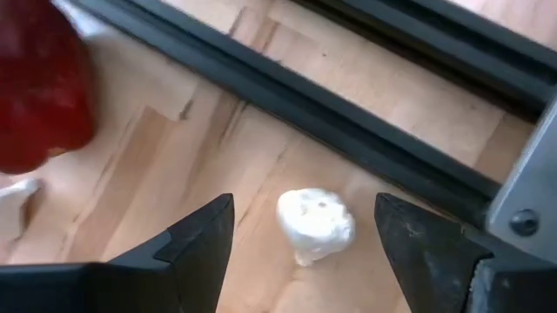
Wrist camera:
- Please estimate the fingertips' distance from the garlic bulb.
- around 0.5 inches
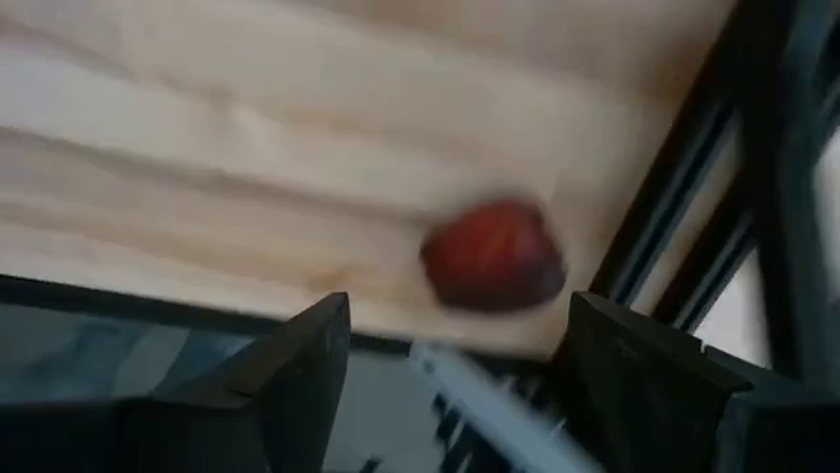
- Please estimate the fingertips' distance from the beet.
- around 4.9 inches
